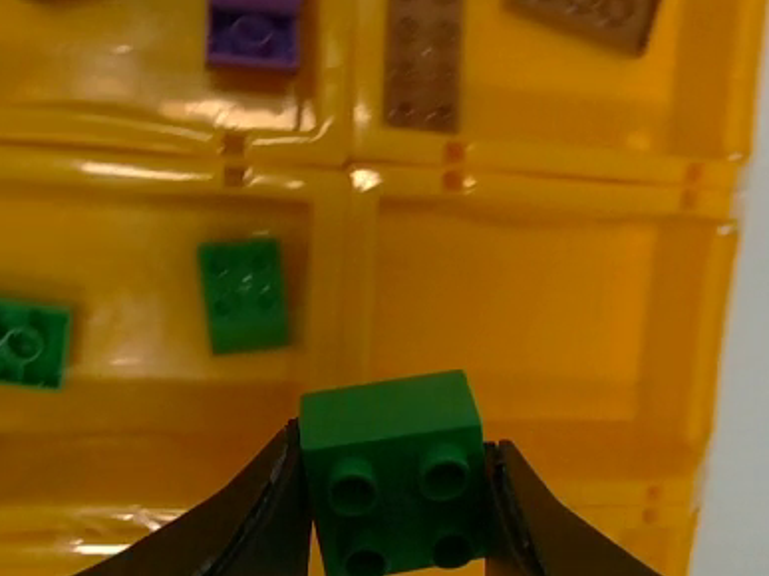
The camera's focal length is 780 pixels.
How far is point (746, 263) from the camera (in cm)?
37.9
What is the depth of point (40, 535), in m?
0.244
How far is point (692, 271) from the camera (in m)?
0.333
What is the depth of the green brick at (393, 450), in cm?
14.2
